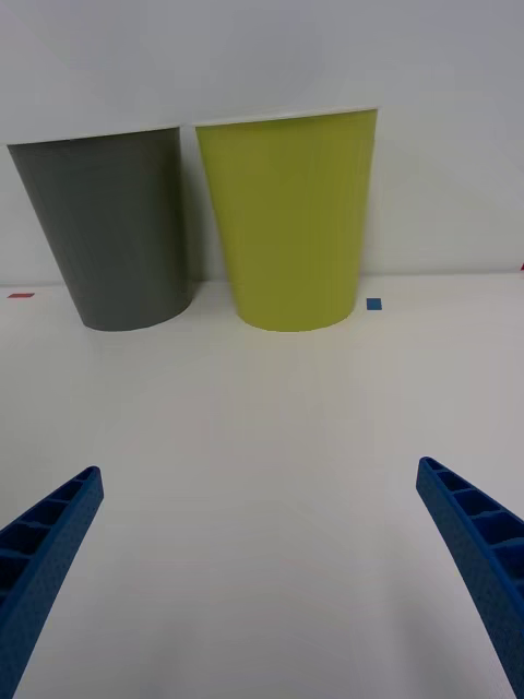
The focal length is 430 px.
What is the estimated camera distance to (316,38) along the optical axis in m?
0.503

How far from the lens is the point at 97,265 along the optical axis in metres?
0.501

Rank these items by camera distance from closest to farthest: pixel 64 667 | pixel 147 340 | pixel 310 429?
1. pixel 64 667
2. pixel 310 429
3. pixel 147 340

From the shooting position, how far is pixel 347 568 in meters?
0.246

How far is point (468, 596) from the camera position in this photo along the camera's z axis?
0.225 m

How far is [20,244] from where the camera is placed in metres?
0.708

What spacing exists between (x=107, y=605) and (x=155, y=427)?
156 mm

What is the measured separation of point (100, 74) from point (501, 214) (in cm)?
56.7

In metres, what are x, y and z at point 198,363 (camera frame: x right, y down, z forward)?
(-0.068, 0.014, 0.468)

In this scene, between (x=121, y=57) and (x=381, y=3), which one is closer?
(x=381, y=3)

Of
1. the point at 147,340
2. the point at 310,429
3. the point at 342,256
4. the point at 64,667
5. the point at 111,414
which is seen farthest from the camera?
the point at 147,340

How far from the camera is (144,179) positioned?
46.5 centimetres

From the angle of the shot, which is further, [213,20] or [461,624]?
[213,20]

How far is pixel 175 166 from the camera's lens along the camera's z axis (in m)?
0.506

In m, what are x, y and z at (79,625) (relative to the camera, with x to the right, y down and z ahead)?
(-0.098, 0.149, 0.230)

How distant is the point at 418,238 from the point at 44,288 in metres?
0.613

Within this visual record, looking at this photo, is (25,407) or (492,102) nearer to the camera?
(25,407)

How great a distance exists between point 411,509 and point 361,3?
538mm

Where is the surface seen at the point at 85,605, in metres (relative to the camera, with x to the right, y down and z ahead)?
(-0.098, 0.144, 0.239)

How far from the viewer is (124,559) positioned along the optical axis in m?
0.263

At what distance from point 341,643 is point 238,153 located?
1.294 feet

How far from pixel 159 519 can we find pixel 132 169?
1.159 ft

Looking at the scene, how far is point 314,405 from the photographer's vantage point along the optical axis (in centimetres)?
38.3
